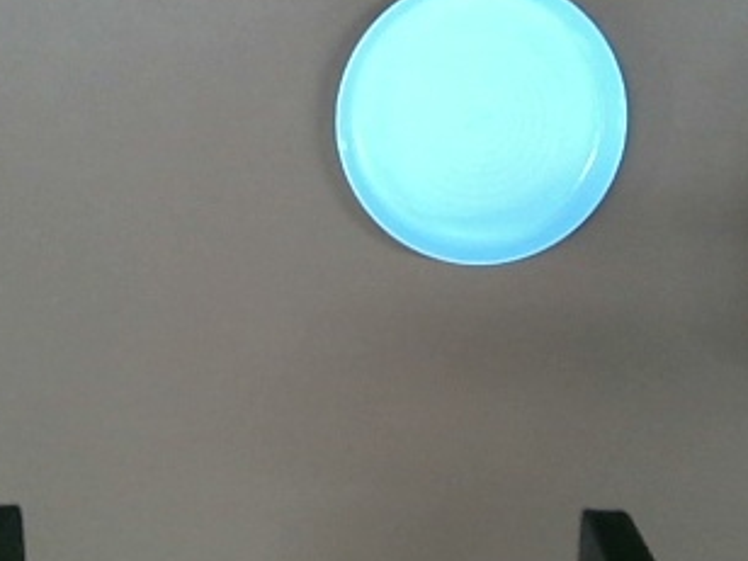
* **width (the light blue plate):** 0.185 m
